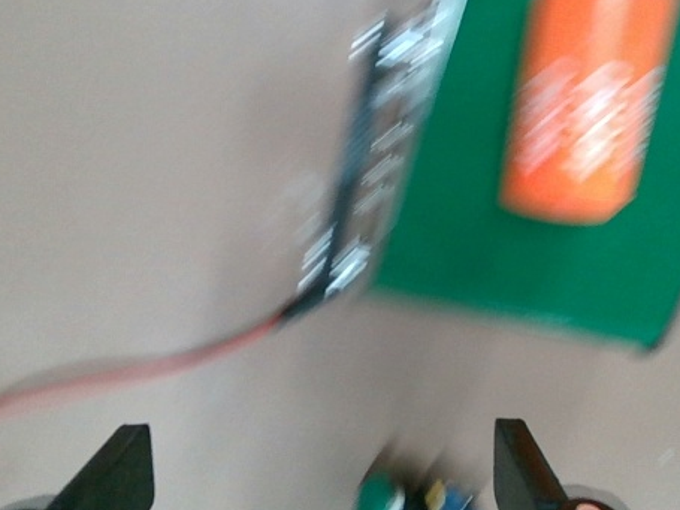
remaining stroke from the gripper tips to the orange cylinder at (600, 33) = 6.8 centimetres.
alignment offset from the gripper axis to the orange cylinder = Right by 10.1 centimetres and up by 12.7 centimetres.
